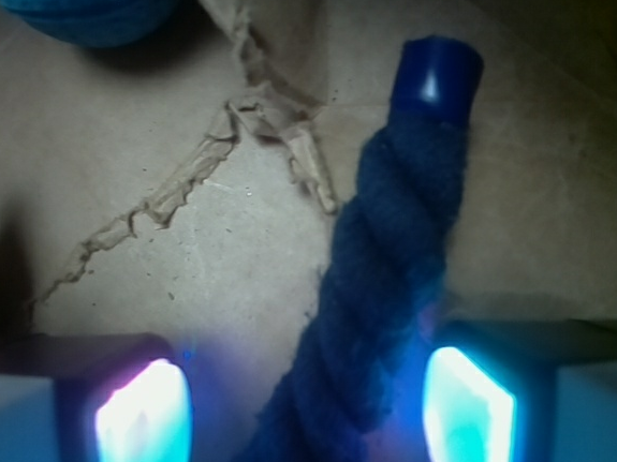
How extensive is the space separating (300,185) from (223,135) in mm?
19

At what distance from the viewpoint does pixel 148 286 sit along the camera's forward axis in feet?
0.224

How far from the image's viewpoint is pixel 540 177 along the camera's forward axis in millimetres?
66

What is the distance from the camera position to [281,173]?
2.77 inches

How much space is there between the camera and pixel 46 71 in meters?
0.078

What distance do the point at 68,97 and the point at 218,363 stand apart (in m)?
0.070

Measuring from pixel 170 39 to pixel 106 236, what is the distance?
0.154 ft

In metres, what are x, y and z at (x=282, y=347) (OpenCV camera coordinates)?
(-0.005, 0.021, 0.065)

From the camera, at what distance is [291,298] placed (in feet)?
0.217

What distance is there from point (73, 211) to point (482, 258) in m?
0.082

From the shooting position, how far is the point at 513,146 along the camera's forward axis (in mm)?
67

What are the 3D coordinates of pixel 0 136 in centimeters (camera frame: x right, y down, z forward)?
(-7.4, -2.3, 7.6)

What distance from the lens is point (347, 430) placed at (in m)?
0.049

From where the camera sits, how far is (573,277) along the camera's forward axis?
6.1 centimetres

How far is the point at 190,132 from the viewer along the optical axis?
7.3 cm

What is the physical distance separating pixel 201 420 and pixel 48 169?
6.3cm

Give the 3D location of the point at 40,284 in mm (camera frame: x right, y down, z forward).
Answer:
(-57, 11, 70)
